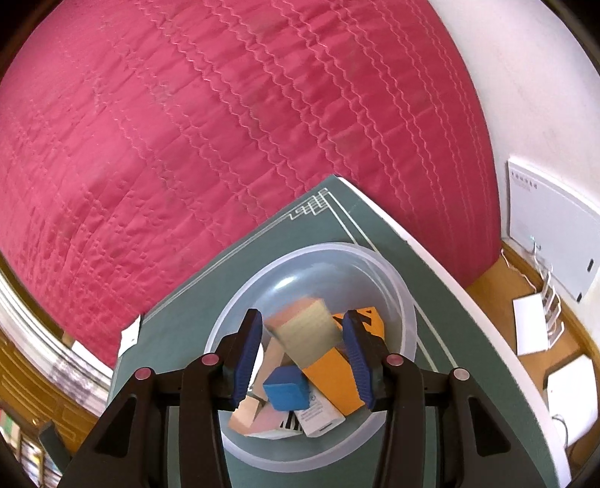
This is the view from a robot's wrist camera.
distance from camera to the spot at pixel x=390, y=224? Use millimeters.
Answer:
It's roughly 263 mm from the lens.
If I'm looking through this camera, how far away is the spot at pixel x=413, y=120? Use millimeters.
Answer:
Around 421 mm.
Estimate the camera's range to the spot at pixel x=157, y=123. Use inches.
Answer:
13.9 in, roughly.
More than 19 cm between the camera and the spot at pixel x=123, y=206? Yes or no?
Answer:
yes
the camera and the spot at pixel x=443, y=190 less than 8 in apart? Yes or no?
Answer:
no
